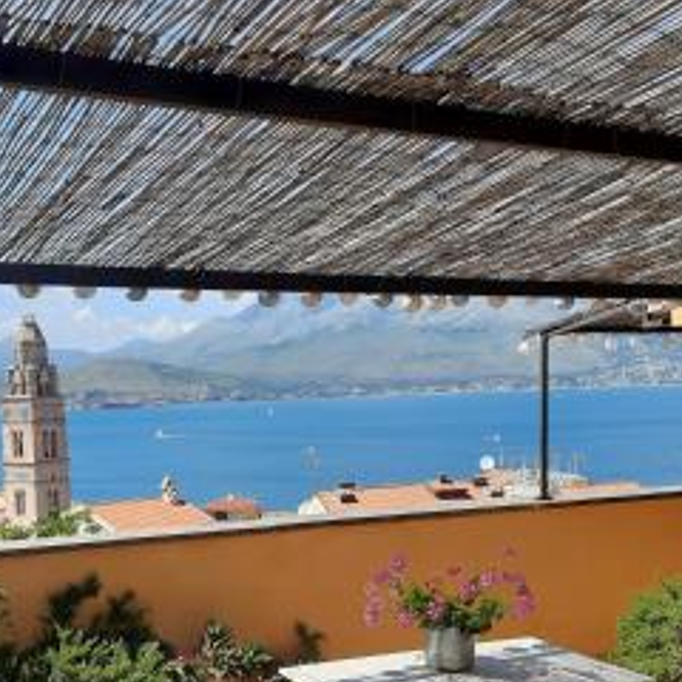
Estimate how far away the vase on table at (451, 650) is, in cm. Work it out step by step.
Endpoints: (425, 650), (476, 650)
Real size ≈ 17.6 cm
Size in the image = 476 - 425 = 51 px
Focal length ≈ 1010 px
Distance from the camera = focal length · real size / size in the image = 1010 · 17.6 / 51 = 348.5 cm
